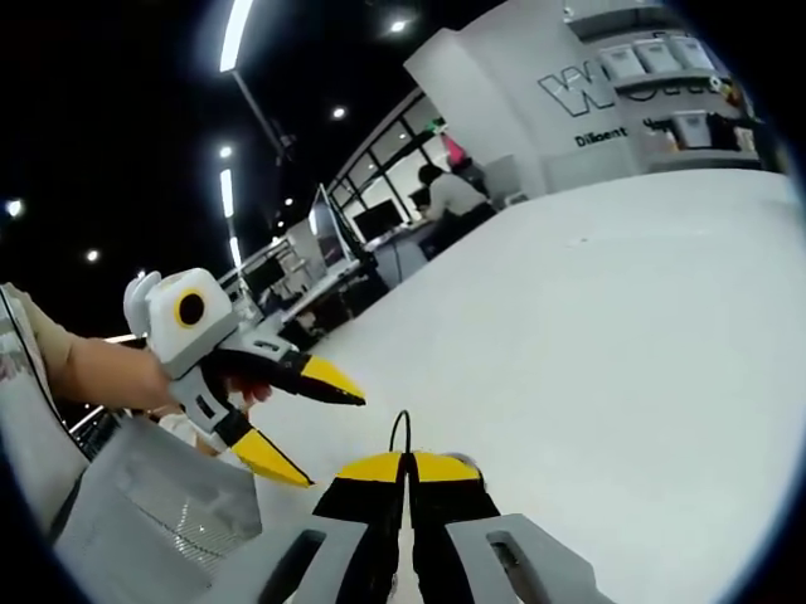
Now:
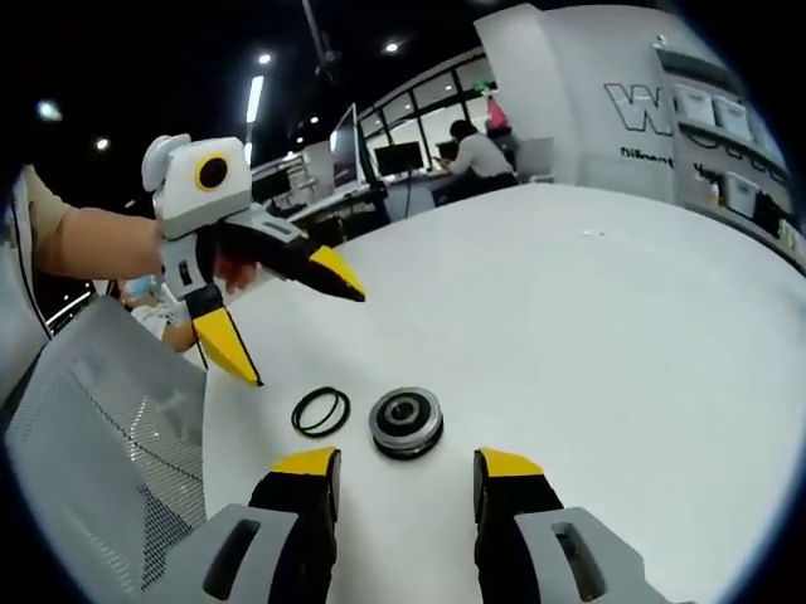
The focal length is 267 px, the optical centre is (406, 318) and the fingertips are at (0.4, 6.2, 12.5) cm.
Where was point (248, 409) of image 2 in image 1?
[305, 503]
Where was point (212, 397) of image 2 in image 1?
[264, 496]
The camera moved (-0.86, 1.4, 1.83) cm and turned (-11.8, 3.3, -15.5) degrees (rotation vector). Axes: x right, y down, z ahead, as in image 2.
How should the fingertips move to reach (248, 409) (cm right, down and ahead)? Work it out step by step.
Match in image 1: (305, 503)
Lens distortion: too large to triangulate
Depth ~ 19.9 cm
Right of the camera ~ -14.1 cm
Down from the camera ~ 8.1 cm
From the fingertips = (right, down, depth) - fingertips = (-14.1, 8.1, 19.9) - (0.4, 6.2, 12.5) = (-14.5, 1.9, 7.4) cm
Between the fingers? no
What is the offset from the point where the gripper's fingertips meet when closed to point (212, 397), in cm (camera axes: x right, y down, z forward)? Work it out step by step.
Match in image 1: (264, 496)
Lens distortion: too large to triangulate
Depth ~ 22.6 cm
Right of the camera ~ -21.2 cm
Down from the camera ~ 8.6 cm
From the fingertips = (right, down, depth) - fingertips = (-21.2, 8.6, 22.6) - (0.4, 6.2, 12.5) = (-21.6, 2.4, 10.1) cm
Between the fingers? no
